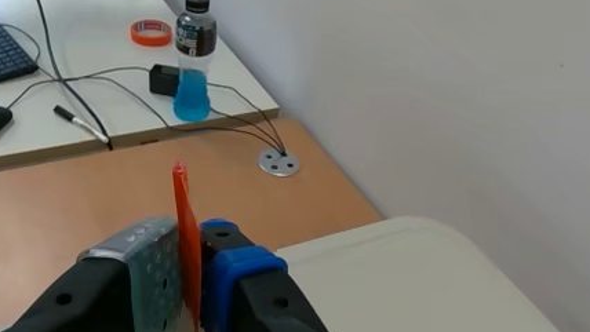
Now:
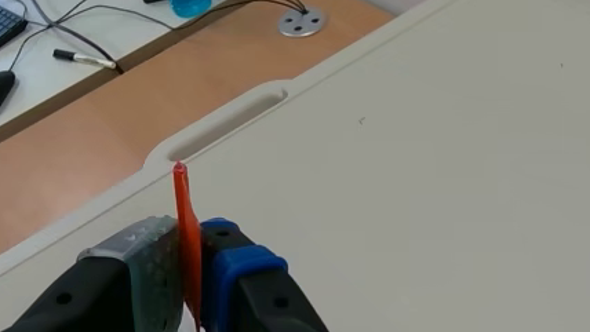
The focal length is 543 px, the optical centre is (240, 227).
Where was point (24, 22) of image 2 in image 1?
[34, 67]
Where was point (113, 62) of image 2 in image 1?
[107, 137]
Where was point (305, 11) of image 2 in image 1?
[284, 154]
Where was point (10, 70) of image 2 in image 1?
[8, 109]
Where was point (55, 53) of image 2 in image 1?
[56, 108]
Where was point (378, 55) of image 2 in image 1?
[338, 255]
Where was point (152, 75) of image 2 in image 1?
[138, 162]
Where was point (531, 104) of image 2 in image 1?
out of view
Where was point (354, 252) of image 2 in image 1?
out of view
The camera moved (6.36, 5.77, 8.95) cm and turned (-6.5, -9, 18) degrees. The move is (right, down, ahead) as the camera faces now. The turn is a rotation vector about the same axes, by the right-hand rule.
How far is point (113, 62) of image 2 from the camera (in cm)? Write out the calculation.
Same point in image 1: (107, 137)
Lens distortion: small
Without the rotation = (107, 137) rotated by (6.5, 9, -18) degrees = (161, 109)
Disparity in x = 161 - 113 = 48 px
Pixels from centre = 161 - 240 = -79 px
Depth = (focal length × move right - pixels from centre × move ahead) / disparity = (543 × 6.36 - (-79) × 8.95) / 48 = (3453.48 - (-707.05)) / 48 = 4160.53 / 48 = 86.7 cm
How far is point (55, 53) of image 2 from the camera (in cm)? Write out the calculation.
Same point in image 1: (56, 108)
Lens distortion: small
Without the rotation = (56, 108) rotated by (6.5, 9, -18) degrees = (106, 99)
Disparity in x = 106 - 55 = 51 px
Pixels from centre = 106 - 240 = -134 px
Depth = (focal length × move right - pixels from centre × move ahead) / disparity = (543 × 6.36 - (-134) × 8.95) / 51 = (3453.48 - (-1199.3)) / 51 = 4652.78 / 51 = 91.2 cm
